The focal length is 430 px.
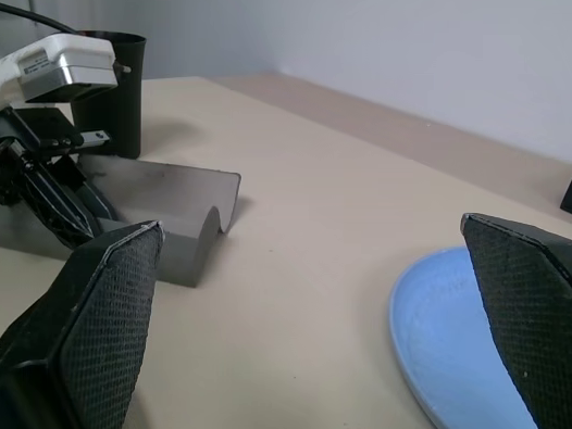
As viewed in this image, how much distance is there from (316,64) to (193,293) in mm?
638

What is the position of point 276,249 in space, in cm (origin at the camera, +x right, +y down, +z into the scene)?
(-0.7, 2.6, 32.3)

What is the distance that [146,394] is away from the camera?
0.20 meters

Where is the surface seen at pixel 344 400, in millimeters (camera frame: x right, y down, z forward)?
(29, 92, 212)

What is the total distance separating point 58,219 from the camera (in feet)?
0.83

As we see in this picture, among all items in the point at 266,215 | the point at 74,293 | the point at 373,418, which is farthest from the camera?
the point at 266,215

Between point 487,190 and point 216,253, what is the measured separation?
32.2cm

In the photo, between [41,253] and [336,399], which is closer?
[336,399]

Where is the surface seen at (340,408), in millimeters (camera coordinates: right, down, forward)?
(26, 94, 208)

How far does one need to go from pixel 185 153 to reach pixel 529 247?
0.44 metres

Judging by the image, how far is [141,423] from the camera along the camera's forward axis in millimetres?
191

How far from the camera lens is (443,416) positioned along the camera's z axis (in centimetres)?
19.6

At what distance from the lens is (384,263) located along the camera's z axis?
0.32 meters

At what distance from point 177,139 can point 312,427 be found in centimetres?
39.5

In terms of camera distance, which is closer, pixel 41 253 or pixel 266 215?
pixel 41 253

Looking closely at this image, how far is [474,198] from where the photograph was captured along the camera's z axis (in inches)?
17.91

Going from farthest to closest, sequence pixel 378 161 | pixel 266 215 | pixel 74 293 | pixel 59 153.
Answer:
pixel 378 161
pixel 266 215
pixel 59 153
pixel 74 293

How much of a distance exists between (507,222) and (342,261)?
23.6 centimetres

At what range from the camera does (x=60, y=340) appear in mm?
57

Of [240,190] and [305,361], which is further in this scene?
[240,190]

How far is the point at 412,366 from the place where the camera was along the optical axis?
0.23 meters

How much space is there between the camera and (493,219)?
90mm

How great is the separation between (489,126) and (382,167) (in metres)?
0.22
